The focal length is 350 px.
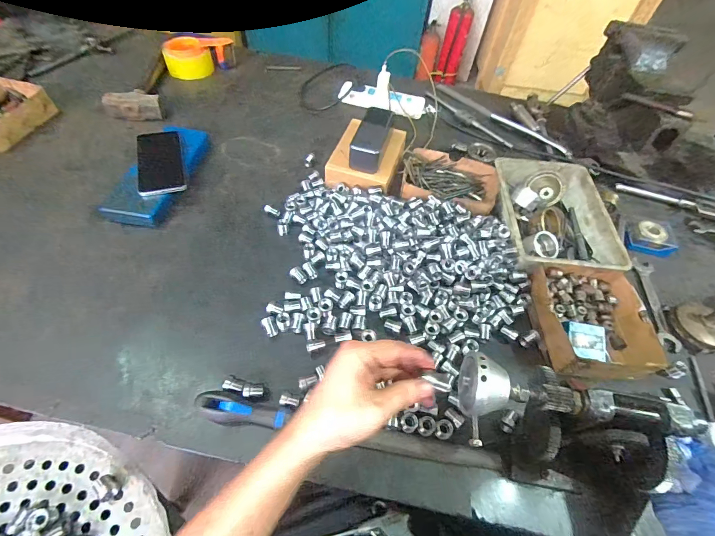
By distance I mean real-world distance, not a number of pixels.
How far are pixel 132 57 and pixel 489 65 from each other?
70.98 inches

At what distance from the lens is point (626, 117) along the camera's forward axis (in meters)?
0.83

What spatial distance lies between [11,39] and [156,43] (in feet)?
1.19

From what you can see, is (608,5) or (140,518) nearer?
(140,518)

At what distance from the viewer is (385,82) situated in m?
0.82

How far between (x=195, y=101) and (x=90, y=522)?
811 mm

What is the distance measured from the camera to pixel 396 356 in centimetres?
28.7

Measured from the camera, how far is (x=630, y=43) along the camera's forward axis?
2.550 feet

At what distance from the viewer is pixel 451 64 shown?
2.21 meters

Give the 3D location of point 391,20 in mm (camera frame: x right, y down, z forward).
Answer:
(179, -1294, 1810)

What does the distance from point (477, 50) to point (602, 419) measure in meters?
2.44

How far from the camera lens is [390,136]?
662mm

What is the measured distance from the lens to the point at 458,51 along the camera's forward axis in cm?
207.3

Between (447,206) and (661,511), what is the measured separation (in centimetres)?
46.0

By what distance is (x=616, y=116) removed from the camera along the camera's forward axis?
84.1 cm

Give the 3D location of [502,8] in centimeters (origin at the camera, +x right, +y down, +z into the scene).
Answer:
(74.9, -133.9, 179.0)

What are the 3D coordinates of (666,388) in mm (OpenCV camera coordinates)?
(432, 168, 484)

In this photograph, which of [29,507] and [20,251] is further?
[20,251]

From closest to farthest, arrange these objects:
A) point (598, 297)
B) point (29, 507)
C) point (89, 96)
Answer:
point (29, 507) → point (598, 297) → point (89, 96)

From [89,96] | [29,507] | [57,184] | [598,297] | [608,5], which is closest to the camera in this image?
[29,507]

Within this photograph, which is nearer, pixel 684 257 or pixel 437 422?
pixel 437 422

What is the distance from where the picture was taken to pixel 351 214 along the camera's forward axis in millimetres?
586

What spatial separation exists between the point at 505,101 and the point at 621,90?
0.830 feet
